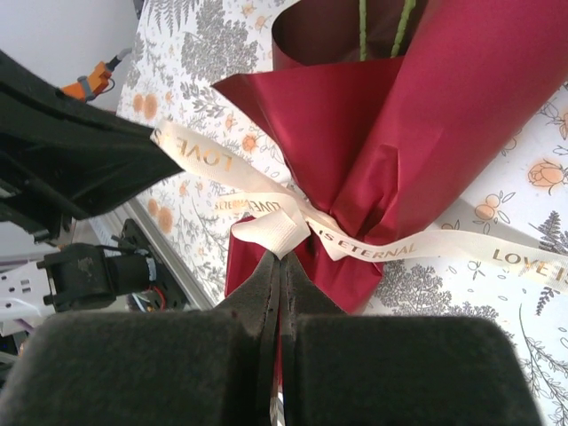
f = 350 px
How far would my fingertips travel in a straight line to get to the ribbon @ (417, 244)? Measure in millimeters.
about 142 millimeters
